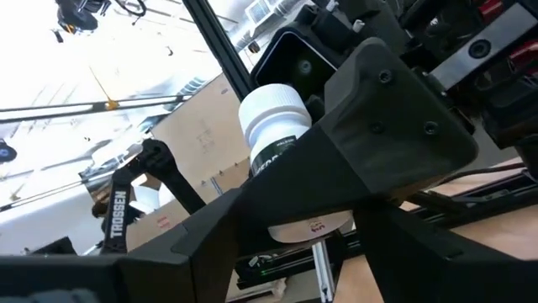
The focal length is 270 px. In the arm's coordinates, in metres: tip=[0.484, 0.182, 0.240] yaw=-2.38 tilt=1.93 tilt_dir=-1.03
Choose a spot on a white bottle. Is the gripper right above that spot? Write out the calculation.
White bottle: pixel (275, 120)
Spot straight below the gripper: (308, 220)
Error right in the image ~ 0.010 m (measured parallel to the ground, though from here the point appears left of the landing spot)
Error up in the image ~ 0.014 m
Image right, in the arm's axes = (cos(yaw), sin(yaw)) = (cos(-2.38), sin(-2.38)) = (-0.724, -0.690)
Image up, in the arm's axes = (-sin(yaw), cos(yaw)) = (0.690, -0.724)
Move = error right * image right + error up * image up = 0.010 * (-0.724, -0.690) + 0.014 * (0.690, -0.724) = (0.002, -0.017) m
Goal = tip + move = (0.484, 0.182) + (0.002, -0.017) = (0.486, 0.165) m
Length of the move = sqrt(0.002**2 + (-0.017)**2) = 0.017 m
Lined up (within 0.02 m)? 0.017 < 0.02, so yes
